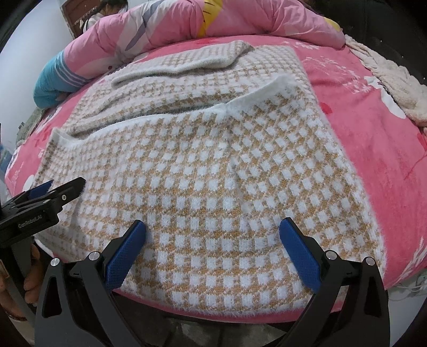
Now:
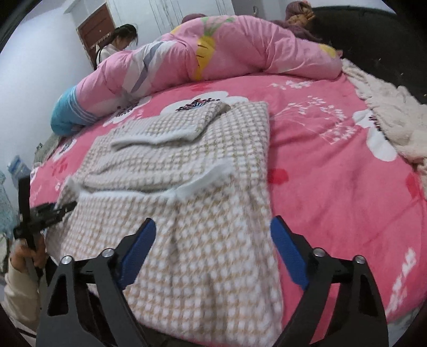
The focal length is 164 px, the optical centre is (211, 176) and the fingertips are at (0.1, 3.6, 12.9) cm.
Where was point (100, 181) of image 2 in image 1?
[99, 117]
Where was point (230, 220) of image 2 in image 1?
[307, 134]
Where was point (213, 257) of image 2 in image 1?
[296, 182]
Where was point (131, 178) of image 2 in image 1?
[151, 100]
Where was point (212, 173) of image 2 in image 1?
[277, 83]
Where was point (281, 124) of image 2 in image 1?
[309, 69]
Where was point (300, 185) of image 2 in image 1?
[344, 118]
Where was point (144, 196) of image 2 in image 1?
[177, 115]
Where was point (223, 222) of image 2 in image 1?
[297, 139]
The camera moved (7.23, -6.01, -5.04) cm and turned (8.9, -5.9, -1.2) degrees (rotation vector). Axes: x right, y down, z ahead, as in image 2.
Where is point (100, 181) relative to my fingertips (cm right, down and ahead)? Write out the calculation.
Match in image 1: (99, 117)
Lens distortion: too large to triangulate
Depth ≈ 24.4 cm
Right of the camera ≈ -19.9 cm
Down from the camera ≈ 0.8 cm
Offset = (right, down, depth) - fingertips = (-19.9, 0.8, 24.4) - (0.1, 3.6, 12.9) = (-20.0, -2.8, 11.5) cm
Is that point where the fingertips would close? no
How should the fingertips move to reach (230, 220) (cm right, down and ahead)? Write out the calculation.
Match in image 1: (307, 134)
Lens distortion: too large to triangulate
Depth ≈ 16.4 cm
Right of the camera = (x - centre x) · depth / focal length = (230 - 211) · 16.4 / 164 = 1.9 cm
Down from the camera = (y - centre y) · depth / focal length = (220 - 176) · 16.4 / 164 = 4.4 cm
Offset = (right, down, depth) - fingertips = (1.9, 4.4, 16.4) - (0.1, 3.6, 12.9) = (1.8, 0.8, 3.5) cm
Is that point where the fingertips would close? no
